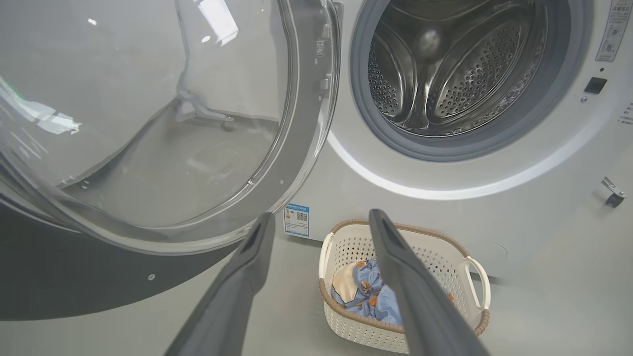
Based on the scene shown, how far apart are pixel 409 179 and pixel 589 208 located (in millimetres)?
906

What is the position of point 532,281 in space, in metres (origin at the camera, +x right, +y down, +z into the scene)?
(0.547, 0.236, 0.597)

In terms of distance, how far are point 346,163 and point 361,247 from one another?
0.21 m

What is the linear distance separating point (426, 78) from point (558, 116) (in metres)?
0.35

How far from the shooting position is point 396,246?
3.24 inches

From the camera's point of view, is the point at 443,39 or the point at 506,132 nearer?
the point at 506,132

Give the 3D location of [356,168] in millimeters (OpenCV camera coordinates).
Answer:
(78, -39, 484)

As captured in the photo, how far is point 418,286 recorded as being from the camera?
0.223 feet

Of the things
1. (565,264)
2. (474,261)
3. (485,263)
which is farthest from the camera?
(565,264)

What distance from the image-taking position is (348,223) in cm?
52.8

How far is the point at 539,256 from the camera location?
0.66 metres

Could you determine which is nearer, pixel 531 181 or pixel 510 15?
pixel 531 181

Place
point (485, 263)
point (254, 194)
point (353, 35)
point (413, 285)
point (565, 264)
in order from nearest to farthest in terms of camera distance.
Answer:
point (413, 285) → point (254, 194) → point (353, 35) → point (485, 263) → point (565, 264)

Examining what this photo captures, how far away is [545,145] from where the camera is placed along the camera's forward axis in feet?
1.28

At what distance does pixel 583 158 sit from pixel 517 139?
3.97 inches

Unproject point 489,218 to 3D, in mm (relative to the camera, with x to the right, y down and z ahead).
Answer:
(338, 59, 472)

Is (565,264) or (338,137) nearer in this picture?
(338,137)

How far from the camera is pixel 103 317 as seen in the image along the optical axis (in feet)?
1.53

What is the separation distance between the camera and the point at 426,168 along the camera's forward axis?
1.524 feet

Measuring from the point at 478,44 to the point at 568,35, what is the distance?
0.29m

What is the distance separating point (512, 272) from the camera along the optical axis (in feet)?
1.78

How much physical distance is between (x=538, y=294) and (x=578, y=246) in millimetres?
303

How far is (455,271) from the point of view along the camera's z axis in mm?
488
